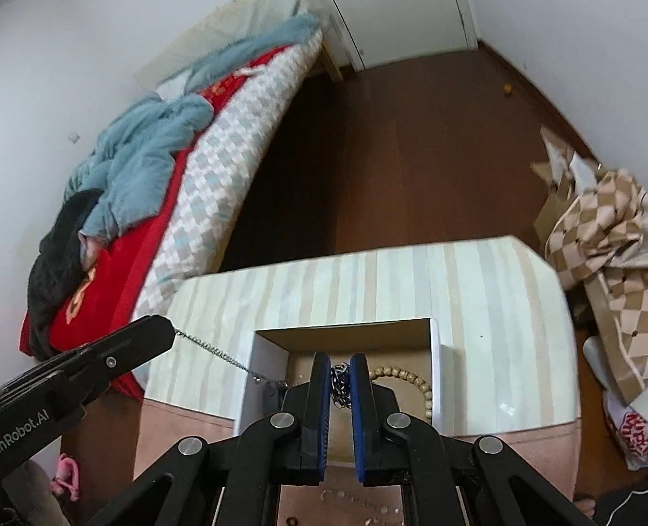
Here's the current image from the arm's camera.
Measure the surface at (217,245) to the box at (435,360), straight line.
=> about 0.532 metres
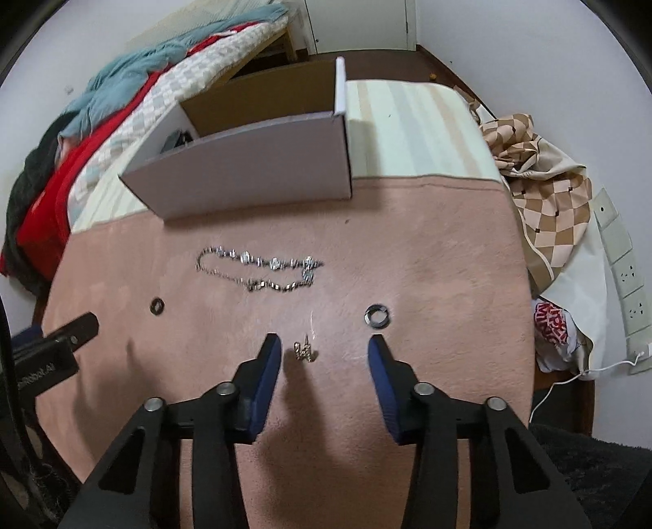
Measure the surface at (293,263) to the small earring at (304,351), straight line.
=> about 0.057 metres
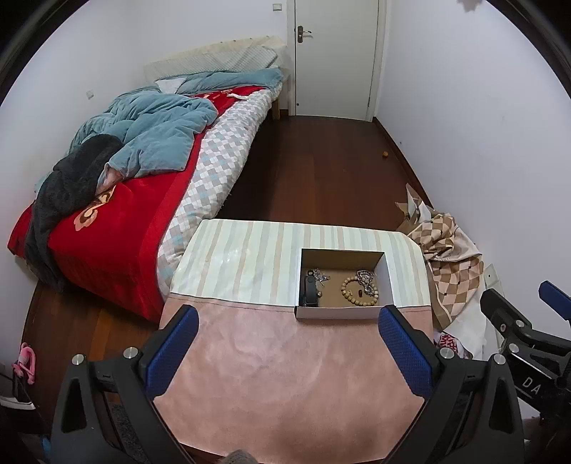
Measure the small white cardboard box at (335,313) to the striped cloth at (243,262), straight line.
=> about 0.235 metres
